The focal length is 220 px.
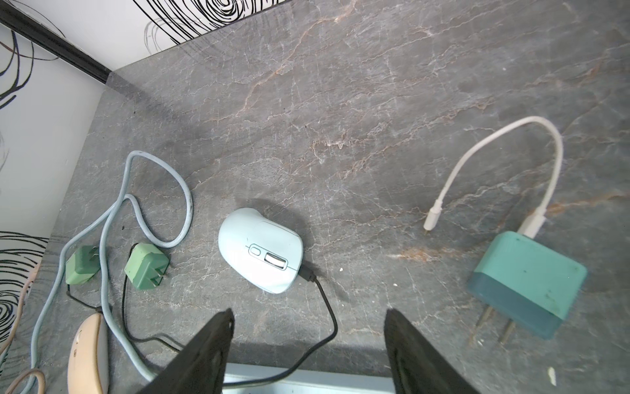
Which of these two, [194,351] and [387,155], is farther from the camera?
[387,155]

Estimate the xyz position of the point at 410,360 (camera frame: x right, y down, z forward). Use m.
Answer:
(0.034, 0.051, 0.073)

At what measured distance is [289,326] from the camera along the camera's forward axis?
21.1 centimetres

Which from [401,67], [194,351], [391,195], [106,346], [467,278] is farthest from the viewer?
[106,346]

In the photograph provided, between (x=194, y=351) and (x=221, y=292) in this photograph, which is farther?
(x=221, y=292)

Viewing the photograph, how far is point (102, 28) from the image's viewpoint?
1.533 ft

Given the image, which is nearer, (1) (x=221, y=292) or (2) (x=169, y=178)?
(1) (x=221, y=292)

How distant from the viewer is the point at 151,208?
343mm

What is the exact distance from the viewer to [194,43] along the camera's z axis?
0.413m

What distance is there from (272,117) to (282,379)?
257 mm

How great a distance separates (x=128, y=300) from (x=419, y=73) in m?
0.454

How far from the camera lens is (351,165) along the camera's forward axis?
0.739 ft

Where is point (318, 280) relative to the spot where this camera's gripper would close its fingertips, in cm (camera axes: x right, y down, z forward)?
(0.9, 2.5, 11.6)

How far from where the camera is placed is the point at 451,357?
158mm

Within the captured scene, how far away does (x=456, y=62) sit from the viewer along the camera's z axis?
207 millimetres

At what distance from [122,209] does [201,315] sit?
0.254 metres

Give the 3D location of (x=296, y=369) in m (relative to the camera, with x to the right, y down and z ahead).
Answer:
(-0.011, 0.144, 0.197)

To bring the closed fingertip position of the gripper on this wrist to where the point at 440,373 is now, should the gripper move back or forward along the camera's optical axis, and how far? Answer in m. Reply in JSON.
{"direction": "back", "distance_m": 0.034}

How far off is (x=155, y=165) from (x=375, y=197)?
1.177 feet

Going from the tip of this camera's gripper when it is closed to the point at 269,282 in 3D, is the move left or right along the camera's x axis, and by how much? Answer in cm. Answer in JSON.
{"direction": "left", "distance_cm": 3.6}

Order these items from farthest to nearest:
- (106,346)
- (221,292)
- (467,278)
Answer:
(106,346)
(221,292)
(467,278)

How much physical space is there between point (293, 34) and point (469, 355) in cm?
37.5

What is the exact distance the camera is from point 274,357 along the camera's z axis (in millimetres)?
210

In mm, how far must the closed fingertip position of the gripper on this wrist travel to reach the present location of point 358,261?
114

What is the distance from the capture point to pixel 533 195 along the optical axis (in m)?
0.162

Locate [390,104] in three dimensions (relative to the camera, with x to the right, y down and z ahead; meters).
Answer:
(0.084, -0.086, 0.224)

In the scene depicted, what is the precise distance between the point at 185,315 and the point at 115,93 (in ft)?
1.688
